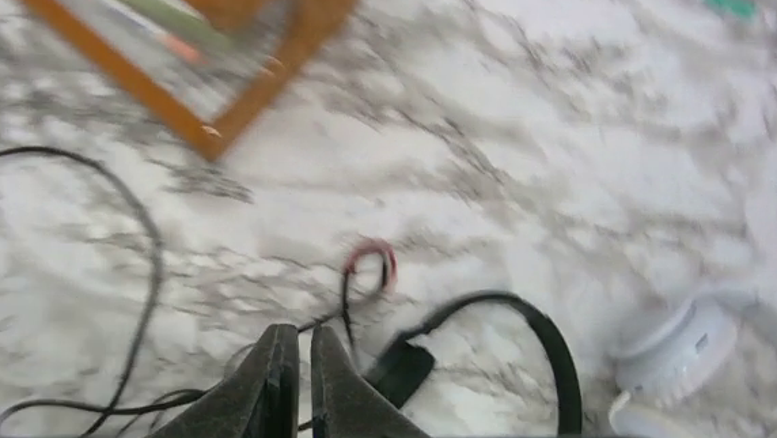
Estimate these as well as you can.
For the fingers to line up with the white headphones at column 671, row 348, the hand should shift 24 cm right.
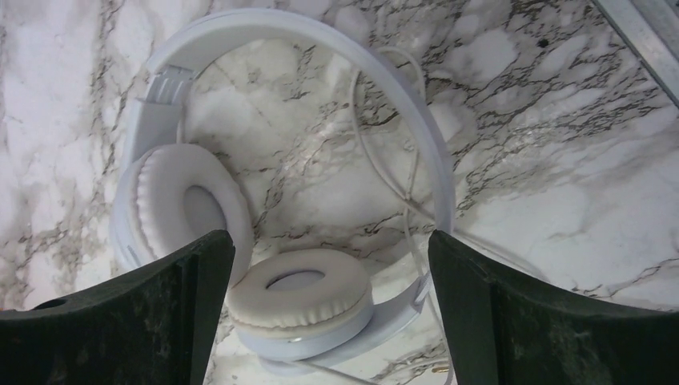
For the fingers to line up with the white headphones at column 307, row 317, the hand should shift 1 cm left.
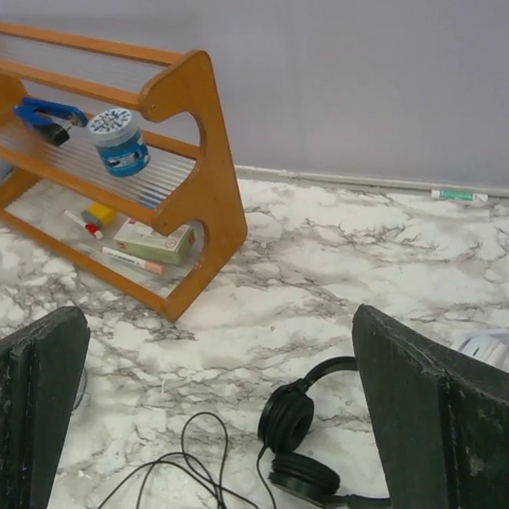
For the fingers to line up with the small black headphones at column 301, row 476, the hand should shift 7 cm right.
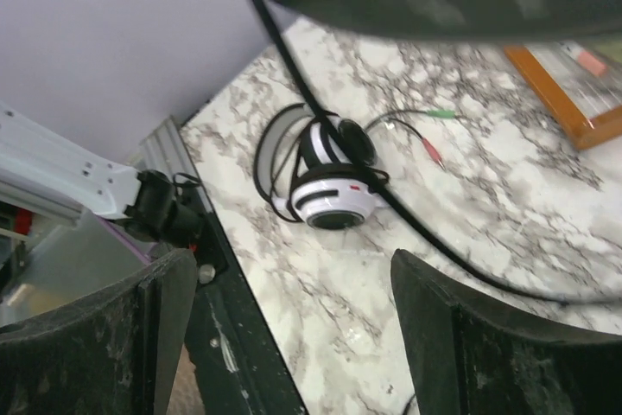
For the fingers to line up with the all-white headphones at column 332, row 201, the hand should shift 3 cm right.
